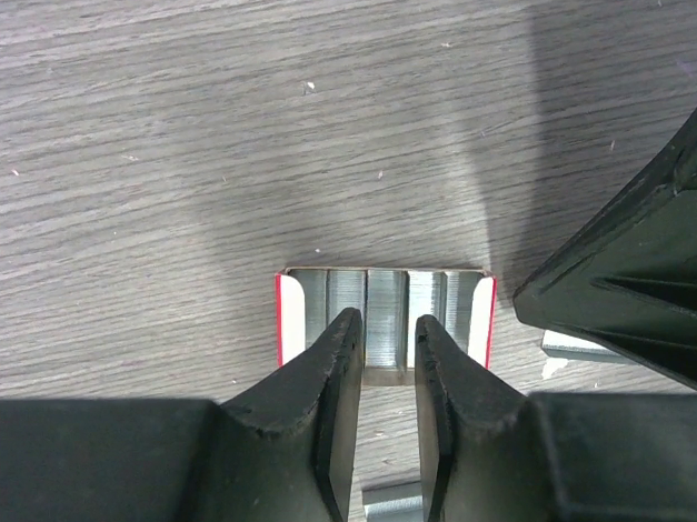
Estimate the real-world distance between pixel 357,484 and pixel 480,219. No need to be exact.
It comes to 0.11 meters.
Please identify which of pixel 432,24 and pixel 357,484 is nearest the camera.
Pixel 432,24 is the nearer one.
Less than 0.09 meters from the camera: is that where pixel 480,219 is? Yes or no?
no
Find the distance between pixel 486,50 and the camera. No need to be exact.
About 0.15 meters.
